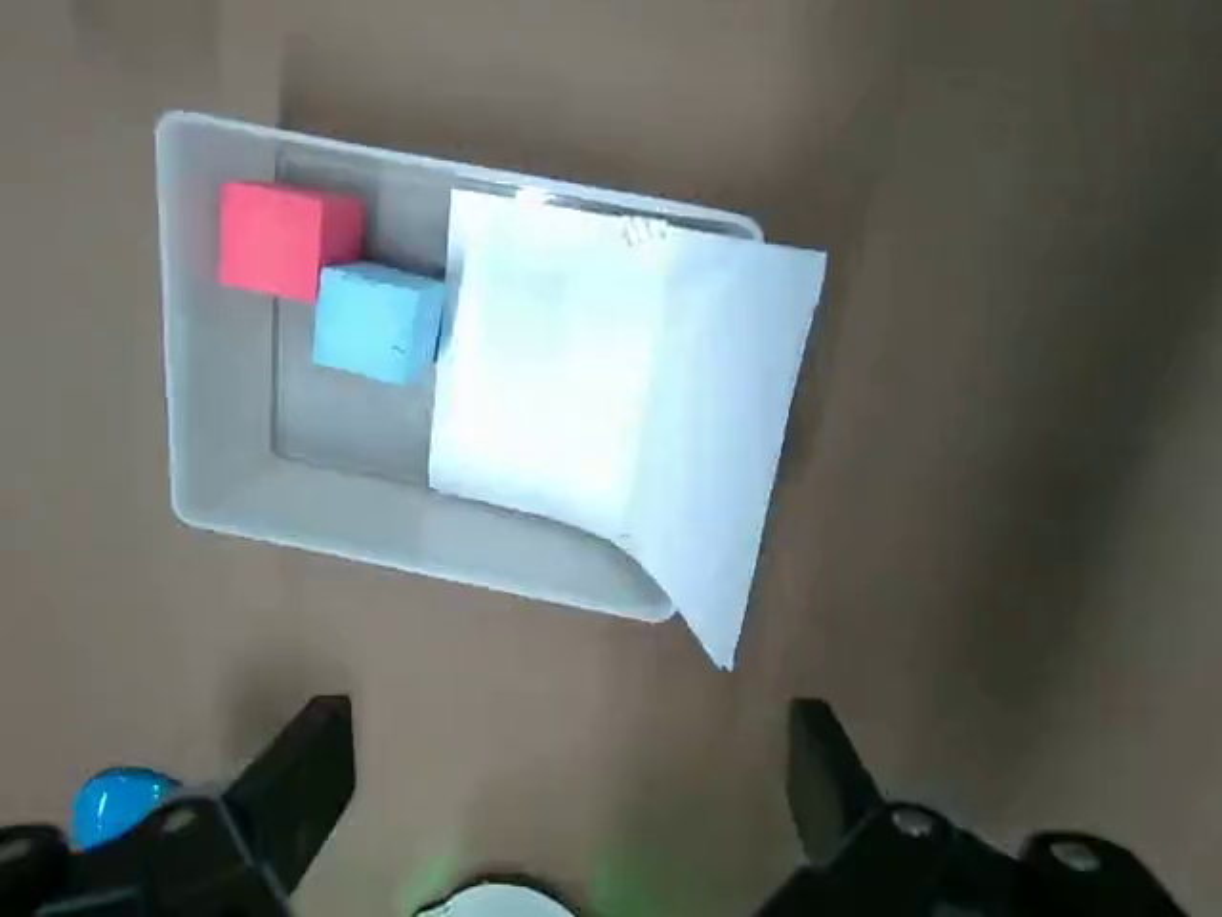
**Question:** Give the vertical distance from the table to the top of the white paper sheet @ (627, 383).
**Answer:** It reaches 15.4 cm.

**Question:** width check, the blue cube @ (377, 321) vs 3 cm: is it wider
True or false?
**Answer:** True.

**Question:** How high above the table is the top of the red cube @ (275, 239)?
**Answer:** It reaches 6.2 cm.

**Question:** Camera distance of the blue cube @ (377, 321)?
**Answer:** It's 44.7 cm away.

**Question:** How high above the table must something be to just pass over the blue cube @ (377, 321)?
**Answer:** Its top is 6.1 cm up.

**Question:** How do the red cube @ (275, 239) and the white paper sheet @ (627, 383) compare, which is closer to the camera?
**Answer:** The red cube, it seems.

